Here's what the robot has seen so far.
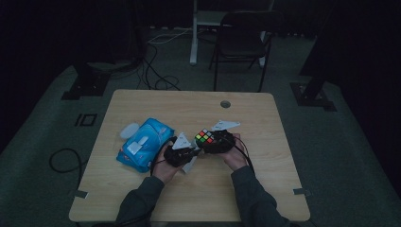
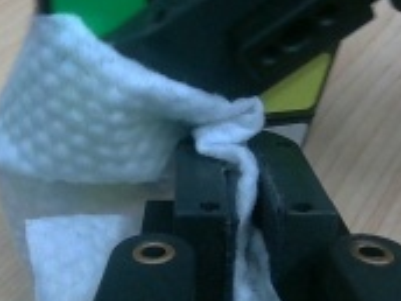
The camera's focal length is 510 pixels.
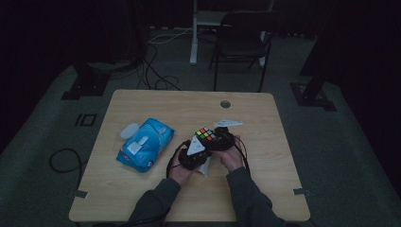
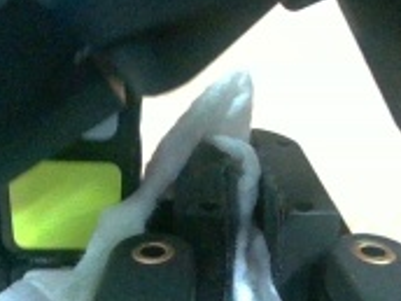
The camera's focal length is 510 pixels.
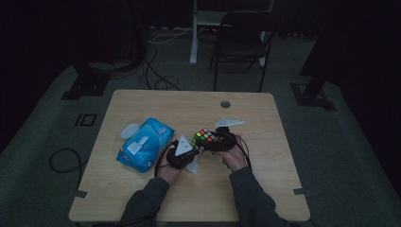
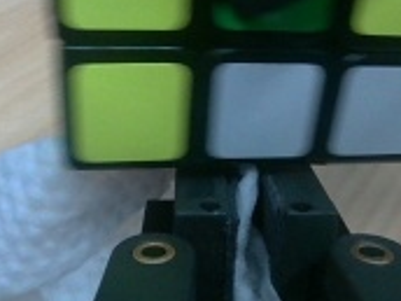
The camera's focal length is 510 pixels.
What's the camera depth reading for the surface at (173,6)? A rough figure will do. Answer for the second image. 0.08 metres
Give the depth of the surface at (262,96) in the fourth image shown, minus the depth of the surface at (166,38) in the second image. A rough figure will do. 0.16 metres
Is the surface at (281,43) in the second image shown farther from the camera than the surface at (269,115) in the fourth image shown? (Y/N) N
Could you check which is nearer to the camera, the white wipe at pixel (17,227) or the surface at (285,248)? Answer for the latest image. the surface at (285,248)
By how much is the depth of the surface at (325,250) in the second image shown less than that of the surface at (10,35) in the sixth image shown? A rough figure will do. 0.18 metres
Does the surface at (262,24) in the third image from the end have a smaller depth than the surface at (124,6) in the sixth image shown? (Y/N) N
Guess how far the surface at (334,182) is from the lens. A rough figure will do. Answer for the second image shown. 0.20 metres
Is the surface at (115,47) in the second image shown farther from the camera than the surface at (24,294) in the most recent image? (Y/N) N
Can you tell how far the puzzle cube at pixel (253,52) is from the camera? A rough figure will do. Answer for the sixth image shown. 0.07 metres
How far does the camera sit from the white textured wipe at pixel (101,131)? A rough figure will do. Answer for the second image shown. 0.09 metres
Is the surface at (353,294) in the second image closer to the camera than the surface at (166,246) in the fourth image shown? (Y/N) Y
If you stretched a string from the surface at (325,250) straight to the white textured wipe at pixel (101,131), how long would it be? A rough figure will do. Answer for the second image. 0.04 metres
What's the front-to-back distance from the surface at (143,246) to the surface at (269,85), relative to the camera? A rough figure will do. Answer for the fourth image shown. 0.16 metres
